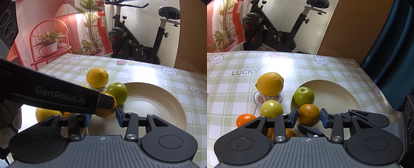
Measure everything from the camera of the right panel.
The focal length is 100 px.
quick check: the cream plate at pixel (337,98) or the green apple at pixel (303,96) closer to cam? Answer in a sentence. Between the green apple at pixel (303,96) and the cream plate at pixel (337,98), the nearer to the camera turns out to be the green apple.
Between the exercise bike at pixel (279,32) and the small orange at pixel (245,119), what's closest to the camera? Answer in a sentence. Out of the exercise bike at pixel (279,32) and the small orange at pixel (245,119), closest to the camera is the small orange.
Does the yellow-green apple at pixel (271,109) fall at a range of less than 40 cm from the camera? Reply YES or NO. YES
The lemon at pixel (270,83) is how far from the exercise bike at pixel (279,32)? Answer in a sentence. The estimated distance from the lemon at pixel (270,83) to the exercise bike at pixel (279,32) is 69.3 cm.
Q: distance between the cream plate at pixel (337,98) and pixel (325,153)? Answer in a sentence. The segment joining the cream plate at pixel (337,98) and pixel (325,153) has a length of 23.5 cm.
